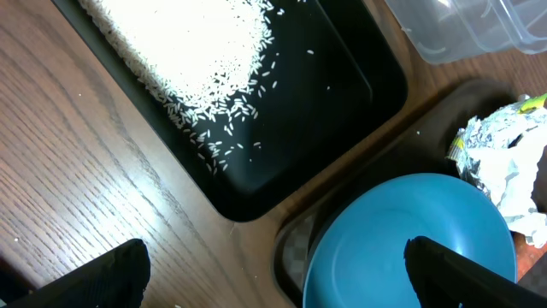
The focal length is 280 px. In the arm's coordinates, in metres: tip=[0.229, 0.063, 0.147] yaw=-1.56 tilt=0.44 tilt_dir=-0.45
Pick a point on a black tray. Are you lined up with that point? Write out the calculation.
Black tray: at (338, 94)
Spot straight below the gripper: (239, 180)
Gap right in the image ≈ 0.092 m
Gap up in the image ≈ 0.078 m
Image right, in the arm's axes = (cos(yaw), sin(yaw)) = (cos(-1.56), sin(-1.56)) = (0.011, -1.000)
Image up, in the arm's axes = (-sin(yaw), cos(yaw)) = (1.000, 0.011)
Move = gap right × image right + gap up × image up = 0.092 × (0.011, -1.000) + 0.078 × (1.000, 0.011) = (0.079, -0.091) m
Target = tip + move = (0.229, 0.063) + (0.079, -0.091) = (0.308, -0.028) m
Length of the move = √(0.079² + (-0.091)²) = 0.121 m
Lined up (within 0.02 m)? 0.121 ≥ 0.02, so no
